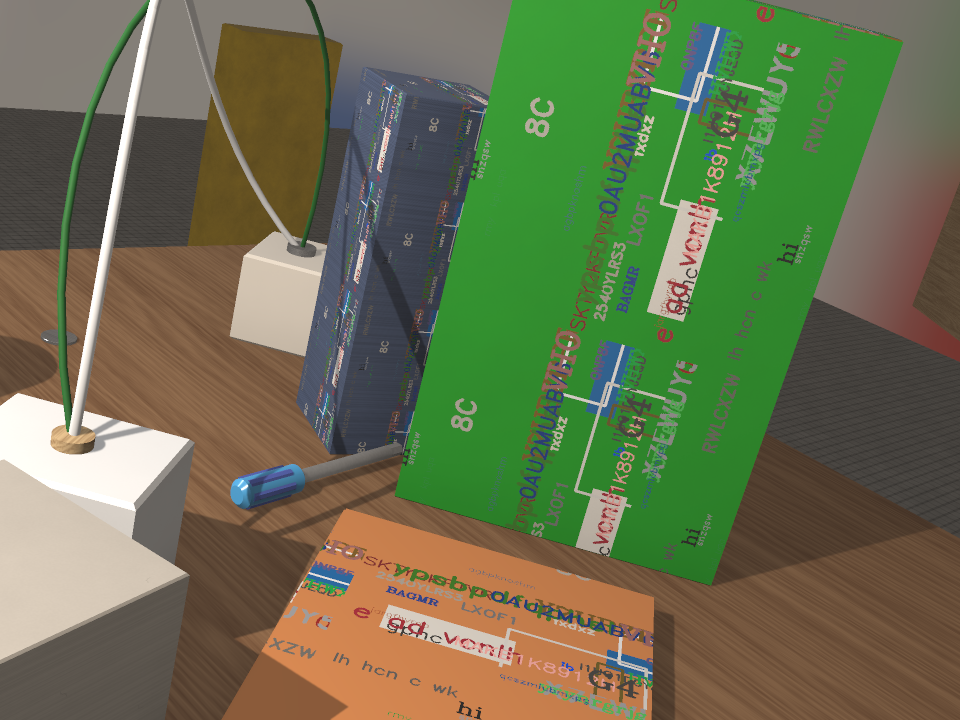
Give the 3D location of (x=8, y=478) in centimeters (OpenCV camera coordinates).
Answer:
(-17.1, 4.3, 43.2)

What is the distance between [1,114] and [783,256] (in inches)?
195.03

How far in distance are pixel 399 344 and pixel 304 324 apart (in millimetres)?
153

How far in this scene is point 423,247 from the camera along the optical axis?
26.82 inches

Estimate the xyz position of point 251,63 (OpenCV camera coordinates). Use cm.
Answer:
(-53.9, -69.9, 281.3)

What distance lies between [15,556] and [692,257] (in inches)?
14.36

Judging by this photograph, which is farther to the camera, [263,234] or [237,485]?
[263,234]

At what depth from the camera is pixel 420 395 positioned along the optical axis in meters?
0.66

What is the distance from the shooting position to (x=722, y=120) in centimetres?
59.1

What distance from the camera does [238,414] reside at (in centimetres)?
73.5

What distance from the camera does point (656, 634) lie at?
613 mm

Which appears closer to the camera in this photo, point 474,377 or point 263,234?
point 474,377

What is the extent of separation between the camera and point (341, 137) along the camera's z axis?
20.196 ft

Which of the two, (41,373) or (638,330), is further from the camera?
(41,373)

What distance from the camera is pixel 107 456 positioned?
49.1 centimetres

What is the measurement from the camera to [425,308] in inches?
27.51

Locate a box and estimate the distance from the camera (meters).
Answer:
(388,257), 0.674 meters

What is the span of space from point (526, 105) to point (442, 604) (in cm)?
25.0
